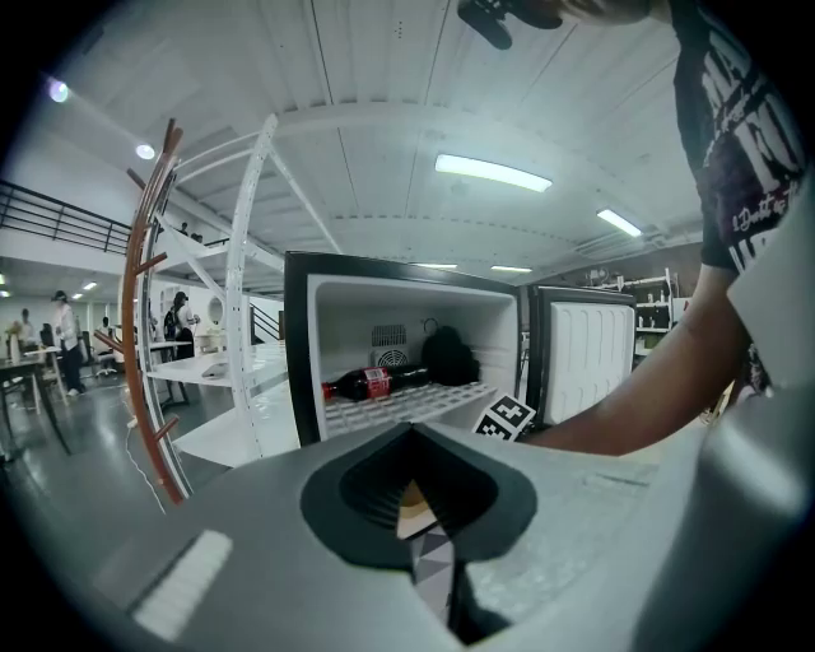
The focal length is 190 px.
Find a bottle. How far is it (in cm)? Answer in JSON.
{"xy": [375, 381], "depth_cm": 34.4}
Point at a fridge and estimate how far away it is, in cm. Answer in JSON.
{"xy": [354, 313], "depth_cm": 39.9}
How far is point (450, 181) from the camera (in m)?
2.036
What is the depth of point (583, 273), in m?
3.485
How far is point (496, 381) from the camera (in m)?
0.405
